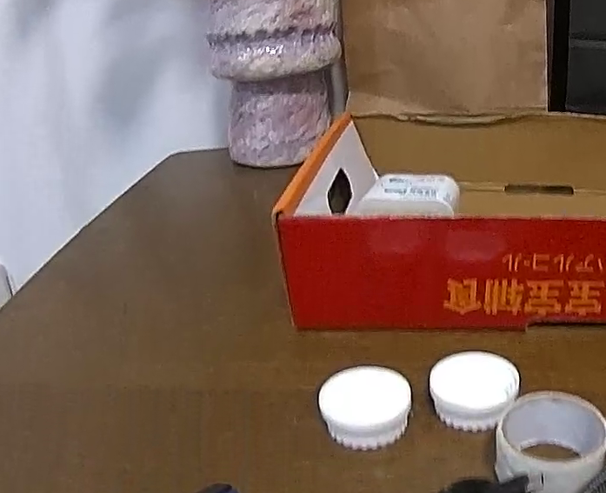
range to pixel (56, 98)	81.6 cm
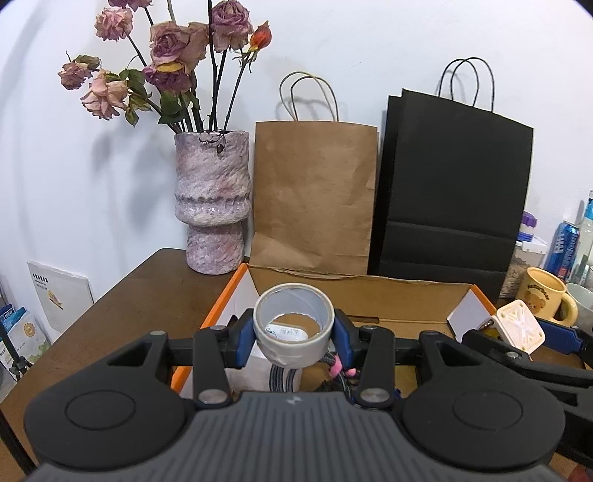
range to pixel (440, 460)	3.6 cm
